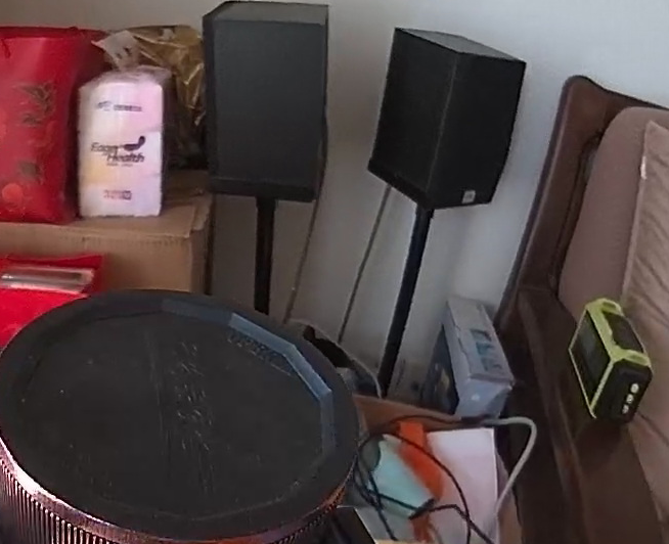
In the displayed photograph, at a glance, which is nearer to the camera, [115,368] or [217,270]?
[115,368]

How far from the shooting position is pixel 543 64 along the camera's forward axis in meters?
0.948

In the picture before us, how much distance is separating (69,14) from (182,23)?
0.175 m

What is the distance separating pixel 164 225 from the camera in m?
0.668

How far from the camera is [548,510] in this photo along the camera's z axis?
2.054 feet

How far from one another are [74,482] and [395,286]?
100.8cm

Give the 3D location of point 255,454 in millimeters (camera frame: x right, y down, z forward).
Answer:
(-11, 27, 90)

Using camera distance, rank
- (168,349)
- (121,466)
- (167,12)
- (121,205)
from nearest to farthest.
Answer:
(121,466), (168,349), (121,205), (167,12)

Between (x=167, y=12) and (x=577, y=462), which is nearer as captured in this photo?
(x=577, y=462)

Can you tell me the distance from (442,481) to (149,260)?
434mm

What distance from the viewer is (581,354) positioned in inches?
29.34

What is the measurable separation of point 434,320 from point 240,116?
22.67 inches

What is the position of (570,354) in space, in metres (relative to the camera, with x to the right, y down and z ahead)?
(0.315, 0.096, 0.785)

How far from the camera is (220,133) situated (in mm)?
708

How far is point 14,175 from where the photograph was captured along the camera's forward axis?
59.1 centimetres

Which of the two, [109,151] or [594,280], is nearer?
[109,151]

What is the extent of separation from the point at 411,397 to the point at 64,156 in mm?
792

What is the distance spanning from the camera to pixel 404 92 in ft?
2.699

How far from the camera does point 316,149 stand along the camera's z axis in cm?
72.1

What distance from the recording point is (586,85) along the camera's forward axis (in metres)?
0.938

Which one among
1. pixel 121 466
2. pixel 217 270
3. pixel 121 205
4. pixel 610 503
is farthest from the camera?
pixel 217 270

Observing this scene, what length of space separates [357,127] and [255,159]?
28.9 cm

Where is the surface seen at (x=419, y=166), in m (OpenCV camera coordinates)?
(0.117, -0.140, 0.828)
